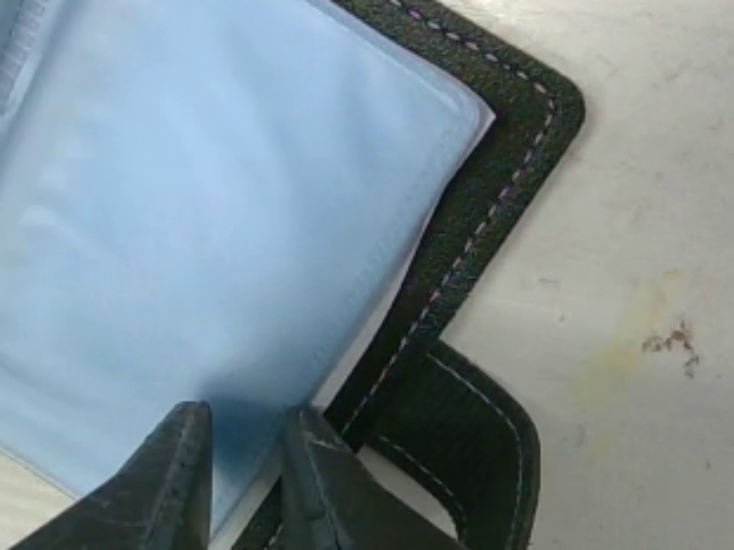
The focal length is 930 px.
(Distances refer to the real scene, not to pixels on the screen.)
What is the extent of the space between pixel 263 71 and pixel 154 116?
0.70 inches

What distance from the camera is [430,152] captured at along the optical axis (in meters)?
0.124

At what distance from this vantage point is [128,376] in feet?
0.486

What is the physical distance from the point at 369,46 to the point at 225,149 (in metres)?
0.025

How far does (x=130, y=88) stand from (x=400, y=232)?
0.144 feet

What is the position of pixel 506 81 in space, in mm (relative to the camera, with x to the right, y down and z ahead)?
(18, -26, 127)

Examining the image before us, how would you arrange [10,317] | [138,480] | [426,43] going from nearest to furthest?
[138,480] < [426,43] < [10,317]

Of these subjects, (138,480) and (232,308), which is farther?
(232,308)

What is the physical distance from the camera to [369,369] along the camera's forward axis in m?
0.140

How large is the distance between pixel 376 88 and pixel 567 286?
0.040m

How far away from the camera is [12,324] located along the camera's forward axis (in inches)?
5.86

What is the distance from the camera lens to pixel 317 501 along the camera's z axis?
0.329 ft

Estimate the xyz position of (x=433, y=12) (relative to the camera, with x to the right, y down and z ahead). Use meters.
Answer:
(0.009, -0.035, 0.128)

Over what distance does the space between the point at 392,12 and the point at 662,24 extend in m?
0.035

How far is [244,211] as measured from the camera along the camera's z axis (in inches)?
5.28

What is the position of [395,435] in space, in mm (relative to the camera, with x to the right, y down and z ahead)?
(4, 25, 145)

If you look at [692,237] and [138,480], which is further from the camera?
[692,237]

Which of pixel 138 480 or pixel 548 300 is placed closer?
pixel 138 480

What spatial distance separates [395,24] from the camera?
0.127 m

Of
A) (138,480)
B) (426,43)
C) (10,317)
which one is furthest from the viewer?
(10,317)

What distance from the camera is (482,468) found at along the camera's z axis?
0.472 ft

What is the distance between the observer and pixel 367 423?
0.472 feet
